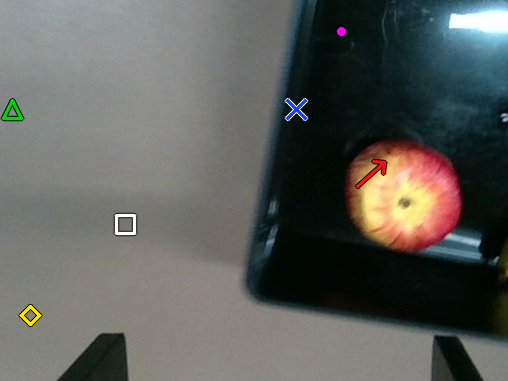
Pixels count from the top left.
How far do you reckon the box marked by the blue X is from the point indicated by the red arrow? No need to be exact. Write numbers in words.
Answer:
eight centimetres
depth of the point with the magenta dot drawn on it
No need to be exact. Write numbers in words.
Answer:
thirty-five centimetres
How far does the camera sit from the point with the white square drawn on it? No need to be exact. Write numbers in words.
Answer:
forty centimetres
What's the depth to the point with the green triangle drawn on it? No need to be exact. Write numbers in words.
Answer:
thirty-nine centimetres
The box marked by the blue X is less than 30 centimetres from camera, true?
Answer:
no
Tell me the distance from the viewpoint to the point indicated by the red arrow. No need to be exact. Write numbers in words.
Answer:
thirty-one centimetres
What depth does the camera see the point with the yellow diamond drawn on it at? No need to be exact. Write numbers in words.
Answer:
forty-three centimetres
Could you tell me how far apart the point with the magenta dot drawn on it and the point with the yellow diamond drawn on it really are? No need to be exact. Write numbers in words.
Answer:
thirty-two centimetres
